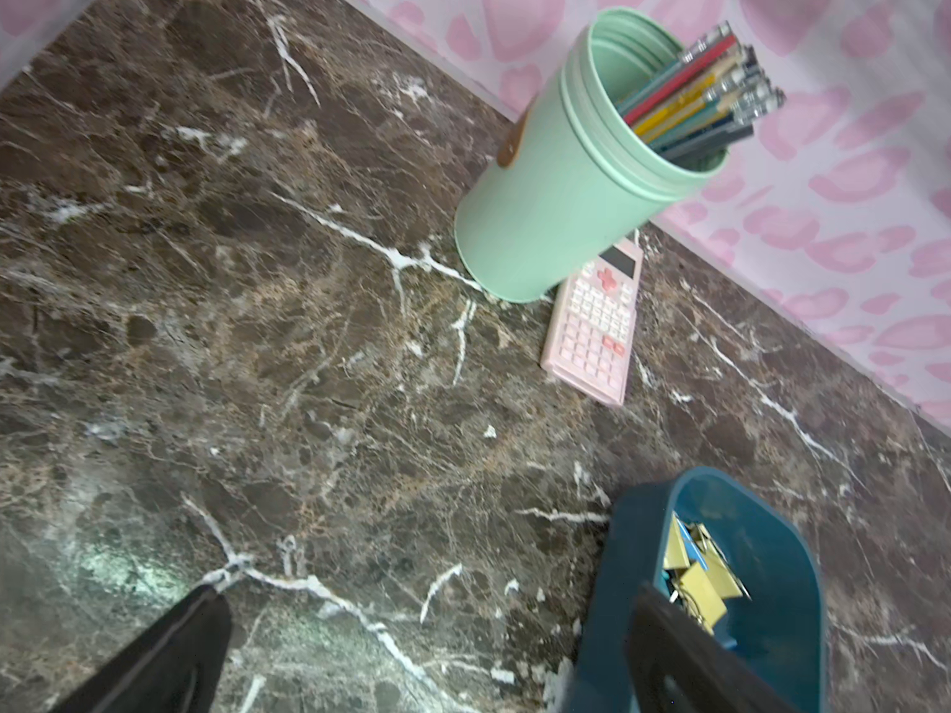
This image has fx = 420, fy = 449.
Tool tip moves 7 cm along its heading. Still short of the box at <600, 612> afterwards? Yes or no?
=> Yes
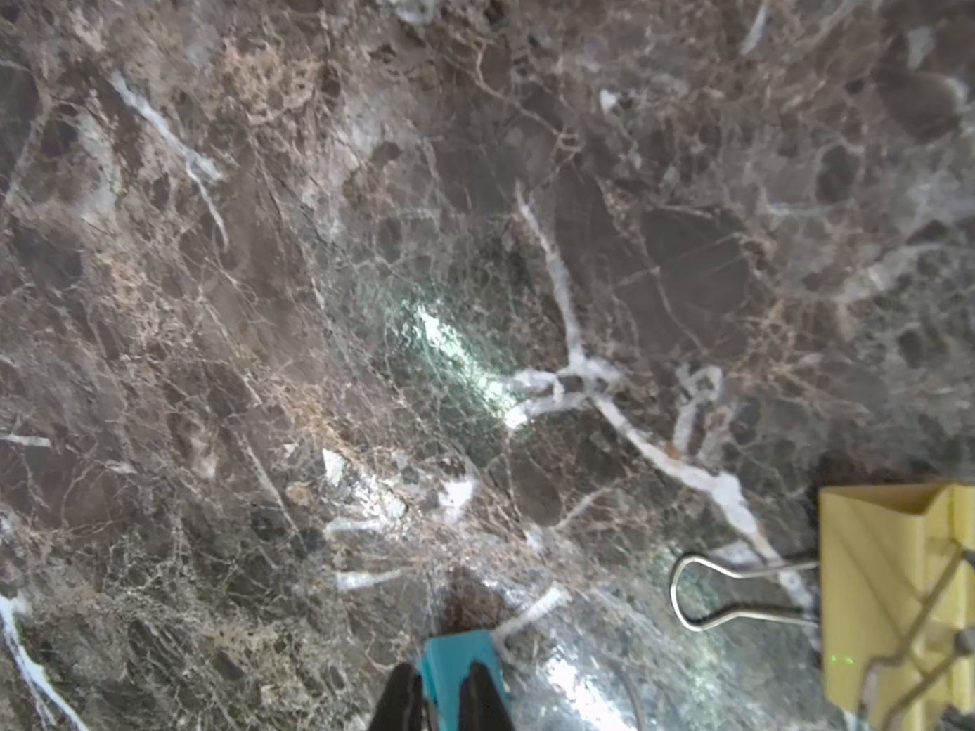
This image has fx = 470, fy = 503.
Tool tip moves 2 cm along its heading. Still short of the teal clip at <460, 649> afterwards? Yes or no?
=> Yes
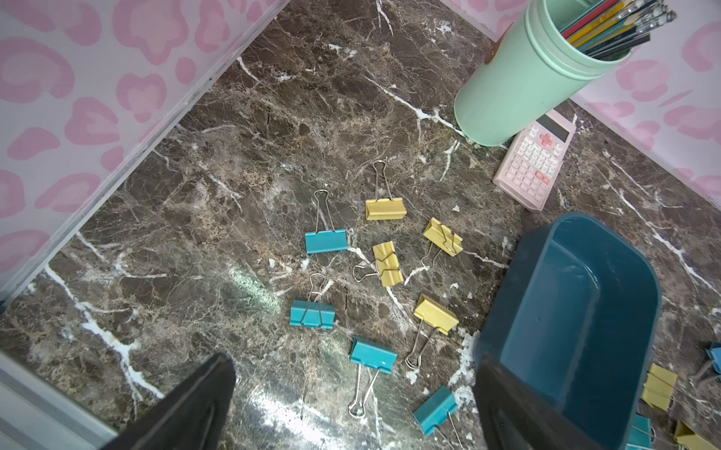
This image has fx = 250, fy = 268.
Tool tip moves 10 cm along its heading. Still short of the binder clips at <326, 241> afterwards? Yes or no?
=> Yes
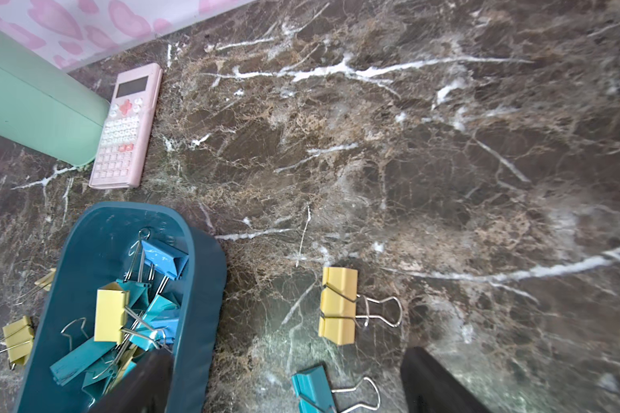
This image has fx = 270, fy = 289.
Tool tip moves 5 cm along its heading. Still short of the yellow clip at <338, 303> afterwards? Yes or no?
=> Yes
